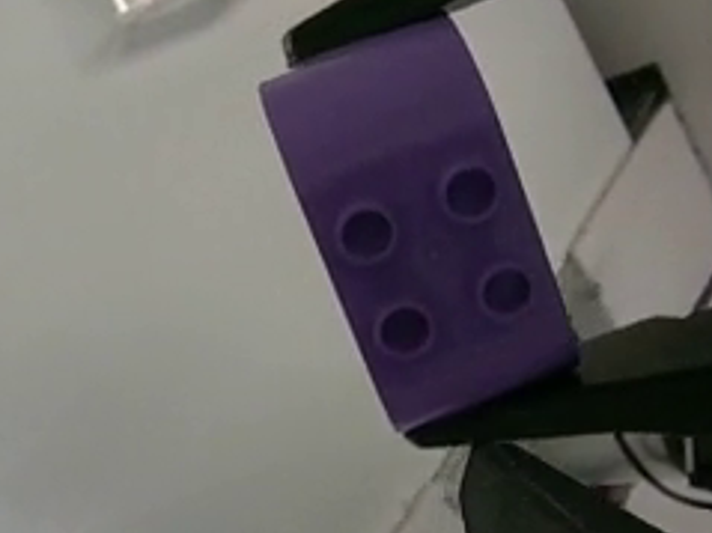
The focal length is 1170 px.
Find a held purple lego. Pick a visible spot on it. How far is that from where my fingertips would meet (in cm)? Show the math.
Where the fingertips would meet: pixel (143, 465), depth ≈ 14.9 cm
Held purple lego: pixel (418, 215), depth ≈ 17.4 cm
Forward = object depth − fingertip depth = 17.4 − 14.9 = 2.5 cm
Right of the fingertips ≈ 4.0 cm
Down from the fingertips ≈ -3.4 cm
Distance = √(forward² + right² + down²) = √(2.5² + 4.0² + (-3.4)²) = 5.8 cm
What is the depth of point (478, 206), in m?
0.17
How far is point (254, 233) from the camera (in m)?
0.52
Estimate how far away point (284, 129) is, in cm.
17.6
